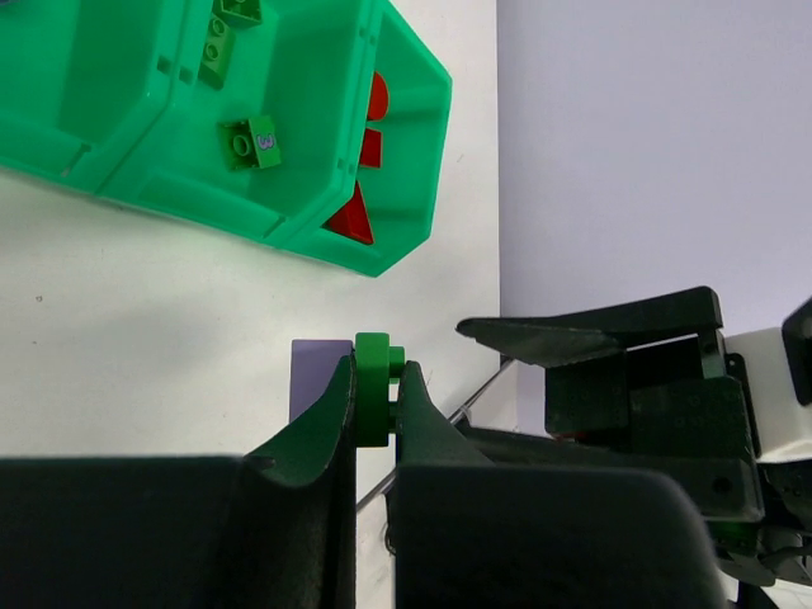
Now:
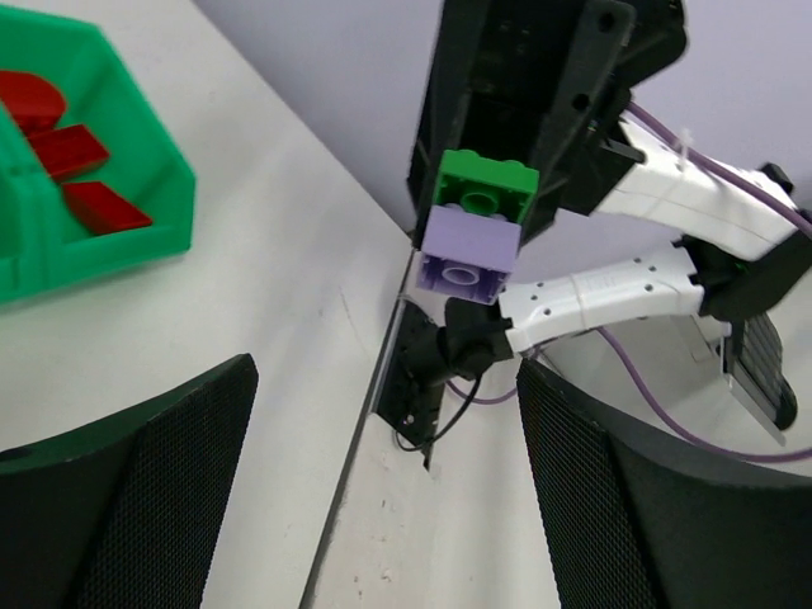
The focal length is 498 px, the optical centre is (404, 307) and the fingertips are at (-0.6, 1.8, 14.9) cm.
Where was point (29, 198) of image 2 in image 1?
[333, 189]
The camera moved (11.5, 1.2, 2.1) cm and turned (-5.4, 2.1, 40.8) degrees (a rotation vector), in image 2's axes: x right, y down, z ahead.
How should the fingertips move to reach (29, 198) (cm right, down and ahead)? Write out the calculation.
Same point in image 1: (333, 189)
Lens distortion: small
Corrected for the turn = (333, 189) rotated by (5.4, -2.1, -40.8) degrees = (236, 225)
Disparity in x = 236 − 29 = 207 px
Pixels from centre = 236 − 404 = -168 px
Depth = (focal length × move right − pixels from centre × move ahead) / disparity = (498 × 11.5 − (-168) × 2.1) / 207 = (5727 − (-352.8)) / 207 = 6079.8 / 207 = 29.4 cm
Right of the camera ≈ -22.4 cm
Down from the camera ≈ -6.5 cm
From the fingertips = (right, down, depth) − fingertips = (-22.4, -6.5, 29.4) − (-0.6, 1.8, 14.9) = (-21.8, -8.3, 14.5) cm
If I closed now, would that point be between the fingertips? no
